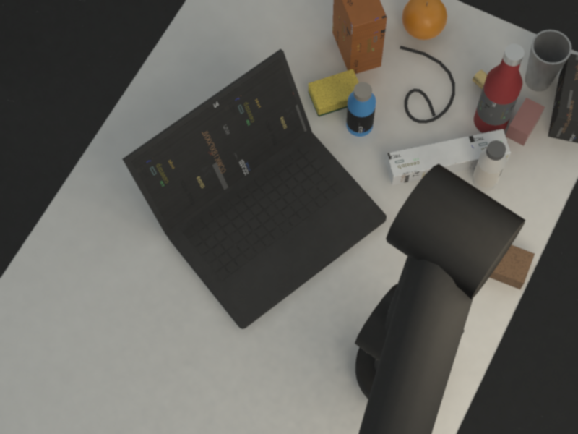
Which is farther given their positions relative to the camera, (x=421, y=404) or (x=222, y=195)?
(x=222, y=195)

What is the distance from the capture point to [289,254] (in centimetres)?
171.6

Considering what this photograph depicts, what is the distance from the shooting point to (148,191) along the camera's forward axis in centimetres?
165.3

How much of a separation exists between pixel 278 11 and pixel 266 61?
28.5 cm

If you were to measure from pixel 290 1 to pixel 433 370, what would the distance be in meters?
0.96

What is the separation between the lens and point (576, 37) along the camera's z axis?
9.013 feet

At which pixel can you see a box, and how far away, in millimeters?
(441, 153), 1751 millimeters

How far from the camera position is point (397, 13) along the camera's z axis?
1.90 m

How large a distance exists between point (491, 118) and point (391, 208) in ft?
0.75

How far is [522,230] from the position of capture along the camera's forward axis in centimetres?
173.6

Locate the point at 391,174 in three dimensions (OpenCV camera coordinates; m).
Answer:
(0.174, -0.072, 1.754)

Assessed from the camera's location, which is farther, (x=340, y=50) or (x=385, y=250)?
(x=340, y=50)

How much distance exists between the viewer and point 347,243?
67.75 inches

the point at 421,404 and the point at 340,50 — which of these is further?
the point at 340,50

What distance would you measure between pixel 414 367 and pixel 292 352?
52.6 centimetres

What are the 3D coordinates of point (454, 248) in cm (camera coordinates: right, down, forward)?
(17.8, 3.4, 111.1)

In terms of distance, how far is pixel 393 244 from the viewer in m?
1.16

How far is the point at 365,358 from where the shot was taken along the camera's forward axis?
162.4cm
